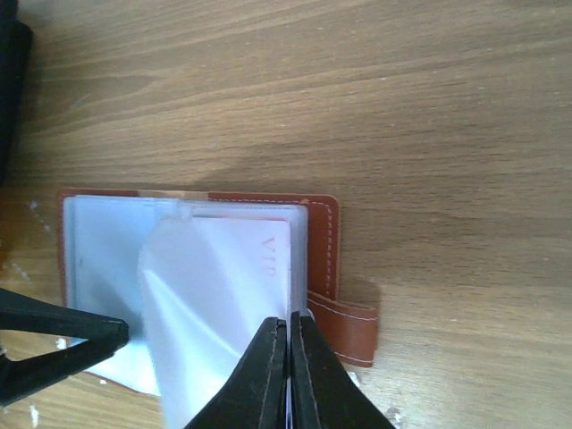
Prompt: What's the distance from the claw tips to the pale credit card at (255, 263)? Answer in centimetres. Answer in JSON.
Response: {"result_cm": 4.1}

